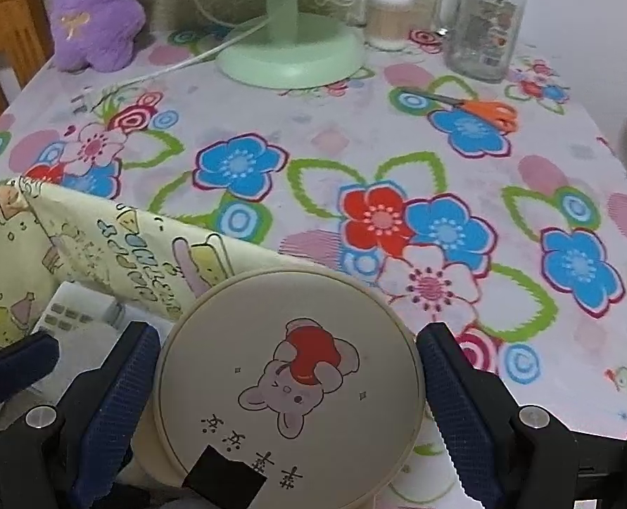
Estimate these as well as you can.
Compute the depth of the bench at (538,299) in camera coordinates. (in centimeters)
Approx. 27.1 cm.
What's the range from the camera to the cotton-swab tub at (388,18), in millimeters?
Approx. 449 mm.
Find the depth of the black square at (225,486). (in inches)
Approx. 3.9 in.
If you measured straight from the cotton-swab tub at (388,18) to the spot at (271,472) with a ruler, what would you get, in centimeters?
Approx. 49.1 cm.
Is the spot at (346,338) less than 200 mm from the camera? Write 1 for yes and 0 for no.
1
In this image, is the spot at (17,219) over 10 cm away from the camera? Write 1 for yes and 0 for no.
1
